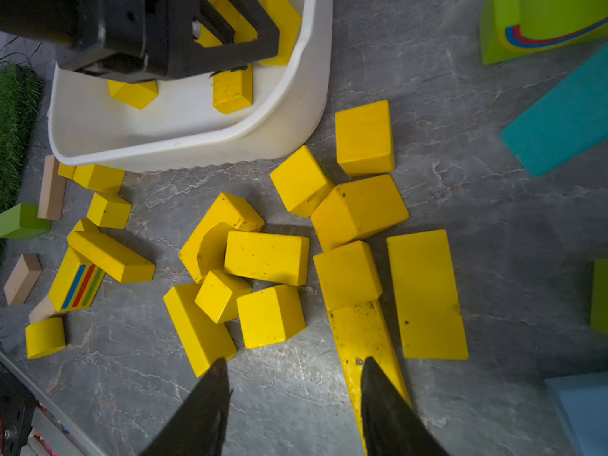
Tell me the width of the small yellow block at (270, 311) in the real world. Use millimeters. 40mm
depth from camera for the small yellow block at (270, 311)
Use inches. 6.2in
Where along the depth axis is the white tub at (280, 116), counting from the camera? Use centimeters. 14.2cm
